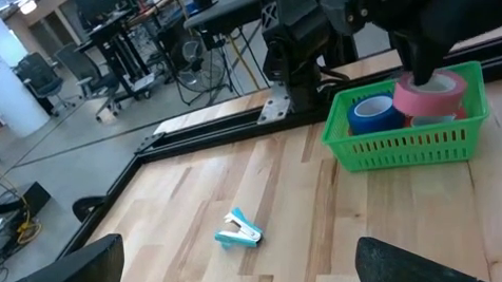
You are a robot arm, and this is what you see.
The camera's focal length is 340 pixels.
Left/right offset of the blue roll at (373,117) with respect to the end effector? 7.0 inches right.
Measure the gap from the fingertips to the pink tape roll at (430,99). 12.9 inches.
Determine if the end effector, advanced 5.8 inches along its pointing direction, would still be short of the blue roll at (373,117). True or false? True.
